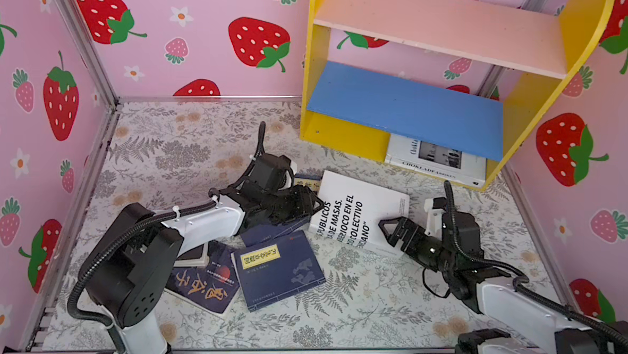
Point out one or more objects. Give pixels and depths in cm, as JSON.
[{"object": "yellow pink blue bookshelf", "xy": [353, 107], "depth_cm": 103.8}]
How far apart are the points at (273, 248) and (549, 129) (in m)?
0.747
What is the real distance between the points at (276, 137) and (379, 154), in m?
0.300
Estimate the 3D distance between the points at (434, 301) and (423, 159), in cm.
35.4
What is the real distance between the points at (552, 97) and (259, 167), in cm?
58.9
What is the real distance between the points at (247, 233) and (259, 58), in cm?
52.3
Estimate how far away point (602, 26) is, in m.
0.657
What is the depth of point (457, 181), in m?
1.025
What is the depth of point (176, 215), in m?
0.532
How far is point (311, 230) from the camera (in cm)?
90.7
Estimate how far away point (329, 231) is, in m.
0.899
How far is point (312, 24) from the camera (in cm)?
83.6
